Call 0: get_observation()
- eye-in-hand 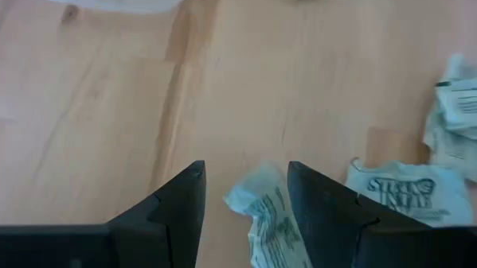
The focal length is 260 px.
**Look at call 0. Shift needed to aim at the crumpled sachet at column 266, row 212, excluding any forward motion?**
right: 0.3 inches, down: 0.8 inches

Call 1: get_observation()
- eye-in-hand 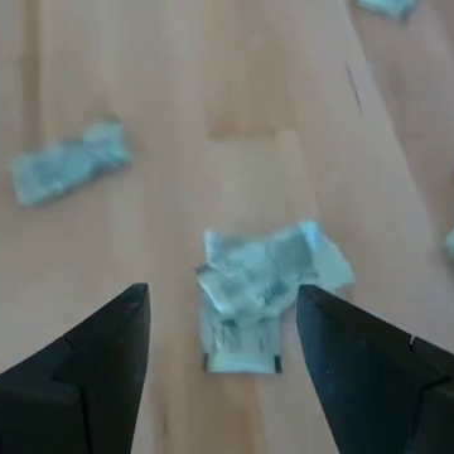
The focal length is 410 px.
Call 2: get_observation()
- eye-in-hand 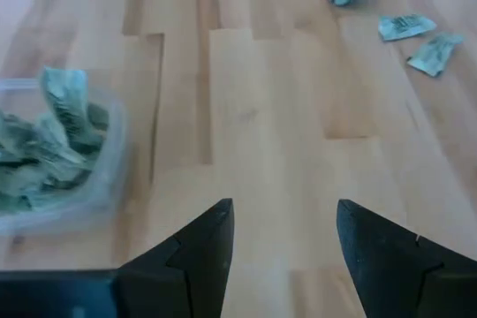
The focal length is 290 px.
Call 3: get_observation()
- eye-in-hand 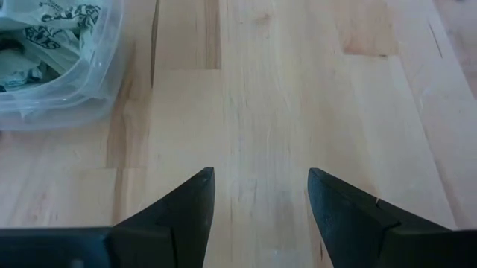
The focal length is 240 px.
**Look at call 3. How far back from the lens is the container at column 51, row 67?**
approximately 4.8 inches

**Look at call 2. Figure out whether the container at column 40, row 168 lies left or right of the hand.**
left

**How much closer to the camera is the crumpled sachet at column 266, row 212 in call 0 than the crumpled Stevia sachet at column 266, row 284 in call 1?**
2.0 inches

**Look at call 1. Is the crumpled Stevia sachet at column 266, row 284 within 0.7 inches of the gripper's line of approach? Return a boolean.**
false

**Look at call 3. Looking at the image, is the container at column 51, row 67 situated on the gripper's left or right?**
left

